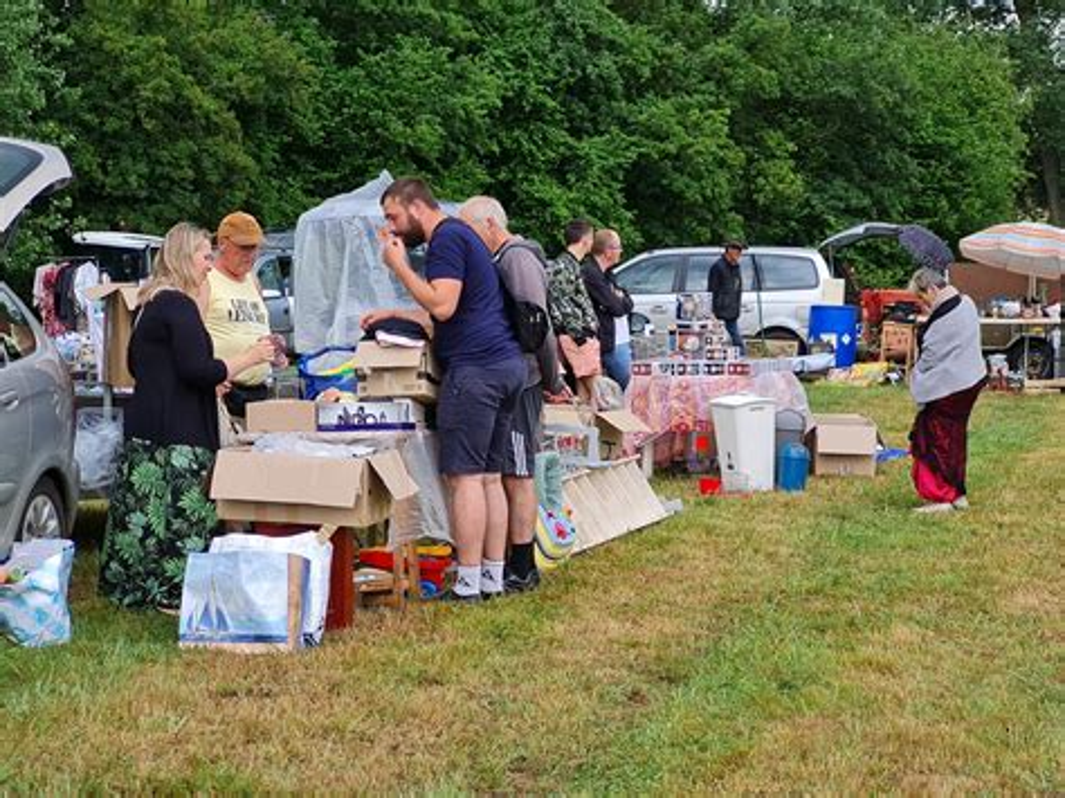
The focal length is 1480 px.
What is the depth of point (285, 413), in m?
6.723
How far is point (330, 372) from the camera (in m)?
7.822
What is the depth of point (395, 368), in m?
6.492
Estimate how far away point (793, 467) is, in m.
10.125
